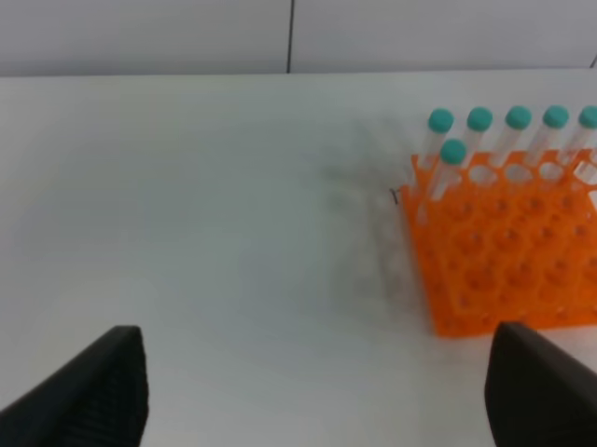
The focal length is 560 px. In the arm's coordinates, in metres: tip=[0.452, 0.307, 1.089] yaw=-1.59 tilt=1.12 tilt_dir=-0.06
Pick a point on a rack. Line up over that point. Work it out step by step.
Rack: pixel (504, 261)
Where the gripper would land: below the picture
Error right in the picture ~ 0.195 m
Error up in the picture ~ 0.241 m
Picture right, in the arm's axes = (cos(yaw), sin(yaw)) = (cos(-1.59), sin(-1.59)) = (-0.019, -1.000)
Picture up, in the arm's axes = (-sin(yaw), cos(yaw)) = (1.000, -0.019)
Move = error right * picture right + error up * picture up = 0.195 * (-0.019, -1.000) + 0.241 * (1.000, -0.019) = (0.237, -0.200) m
Target = tip + move = (0.452, 0.307) + (0.237, -0.200) = (0.689, 0.107) m
Length of the move = sqrt(0.237**2 + (-0.200)**2) = 0.310 m
Lined up before the move (within 0.02 m)? 0.310 >= 0.02, so no
